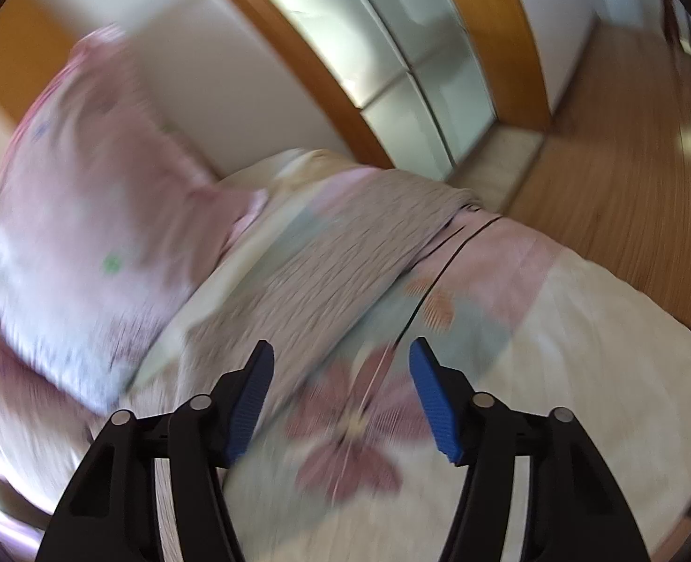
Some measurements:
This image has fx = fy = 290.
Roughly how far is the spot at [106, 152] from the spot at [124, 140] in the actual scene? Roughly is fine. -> 1in or so.
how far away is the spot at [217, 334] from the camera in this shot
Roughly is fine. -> Around 10in.
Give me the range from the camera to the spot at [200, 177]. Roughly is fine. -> 12in.
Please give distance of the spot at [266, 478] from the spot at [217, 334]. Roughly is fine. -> Approximately 6in.
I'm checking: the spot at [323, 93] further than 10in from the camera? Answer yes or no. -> Yes
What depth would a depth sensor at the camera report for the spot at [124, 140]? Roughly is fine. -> Estimated at 9in.
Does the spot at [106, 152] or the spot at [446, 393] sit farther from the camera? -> I'd go with the spot at [106, 152].
